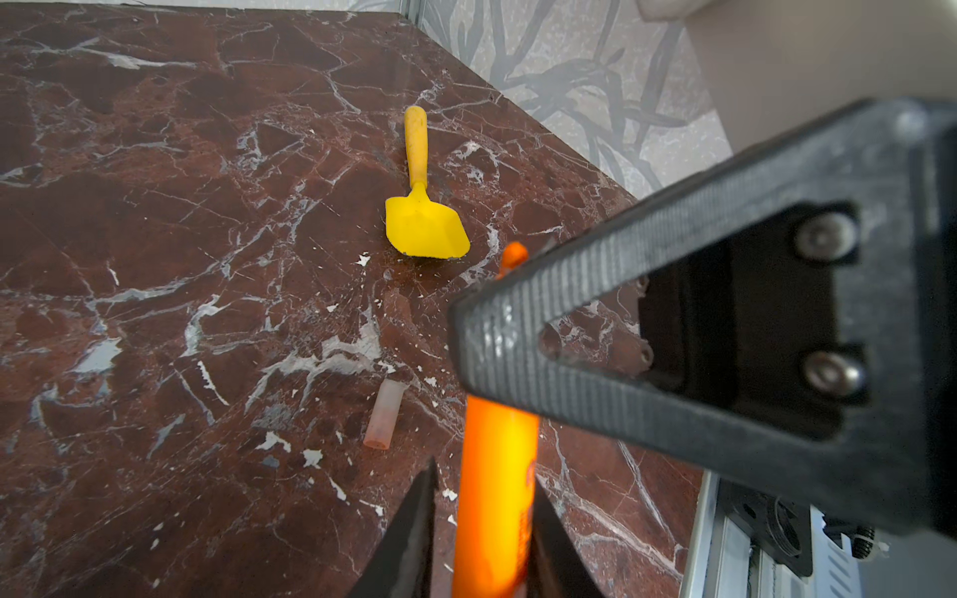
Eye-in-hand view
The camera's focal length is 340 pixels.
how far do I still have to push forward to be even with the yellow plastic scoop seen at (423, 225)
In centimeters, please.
24.5cm

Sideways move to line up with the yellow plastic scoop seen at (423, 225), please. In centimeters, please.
Left 4.5cm

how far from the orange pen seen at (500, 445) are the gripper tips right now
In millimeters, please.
40mm

